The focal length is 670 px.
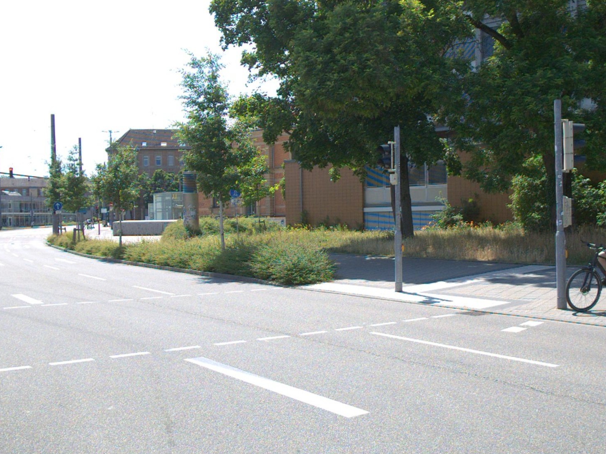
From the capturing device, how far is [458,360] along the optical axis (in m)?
7.63

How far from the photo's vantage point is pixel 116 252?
30543mm

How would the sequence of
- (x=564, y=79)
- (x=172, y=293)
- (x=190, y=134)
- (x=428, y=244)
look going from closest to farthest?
(x=172, y=293) < (x=564, y=79) < (x=190, y=134) < (x=428, y=244)

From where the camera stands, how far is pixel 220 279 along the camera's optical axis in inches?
778

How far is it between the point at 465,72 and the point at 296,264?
7989mm

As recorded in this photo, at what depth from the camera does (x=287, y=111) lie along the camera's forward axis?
2791 centimetres

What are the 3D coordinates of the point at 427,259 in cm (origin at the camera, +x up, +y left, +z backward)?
(-101, -404, -2162)

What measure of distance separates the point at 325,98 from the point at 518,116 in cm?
572

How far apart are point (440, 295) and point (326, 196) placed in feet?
96.7

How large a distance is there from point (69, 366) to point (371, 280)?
10795 mm

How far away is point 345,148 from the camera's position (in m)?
27.4

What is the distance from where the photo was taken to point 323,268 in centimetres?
1781

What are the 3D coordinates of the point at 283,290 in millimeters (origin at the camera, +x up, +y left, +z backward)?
(-1465, 476, -16260)

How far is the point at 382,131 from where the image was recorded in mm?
22415

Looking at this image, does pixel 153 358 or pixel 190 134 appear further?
pixel 190 134

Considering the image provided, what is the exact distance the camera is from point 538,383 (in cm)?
655

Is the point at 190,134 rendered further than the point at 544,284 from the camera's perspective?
Yes

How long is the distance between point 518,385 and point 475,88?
16.2 meters

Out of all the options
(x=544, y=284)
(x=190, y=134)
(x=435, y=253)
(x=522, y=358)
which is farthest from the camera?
(x=435, y=253)

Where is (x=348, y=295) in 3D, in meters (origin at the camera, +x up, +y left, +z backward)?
(-1.45, -1.01, -14.83)

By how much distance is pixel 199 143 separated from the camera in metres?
21.2

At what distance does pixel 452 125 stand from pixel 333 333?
13.2 metres

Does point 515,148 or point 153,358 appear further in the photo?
point 515,148
